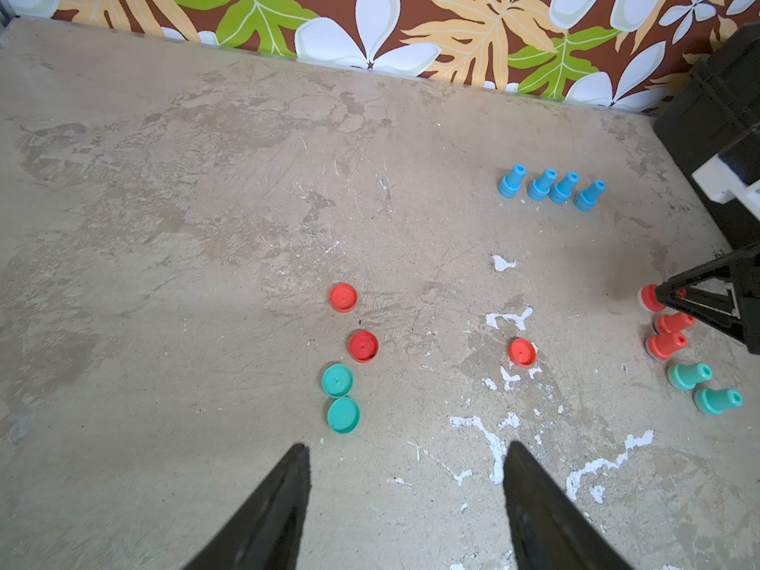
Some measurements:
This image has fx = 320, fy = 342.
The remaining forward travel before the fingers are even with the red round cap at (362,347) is 172 mm.
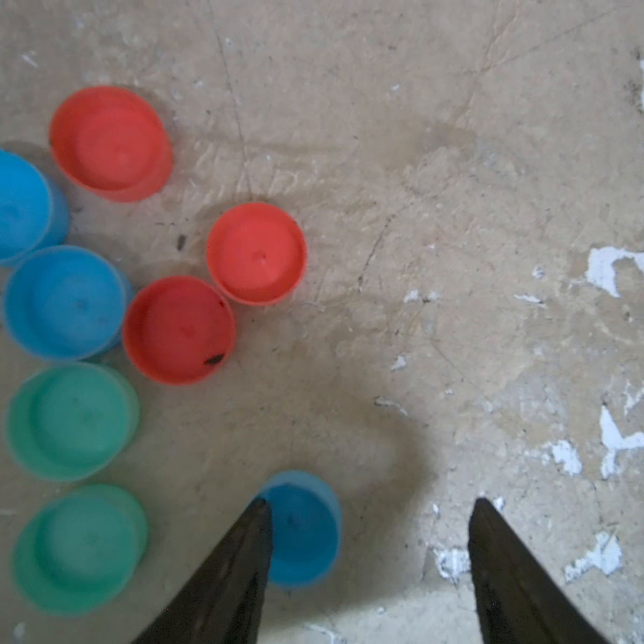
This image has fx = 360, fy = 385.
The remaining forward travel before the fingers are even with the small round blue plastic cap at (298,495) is 7 mm.
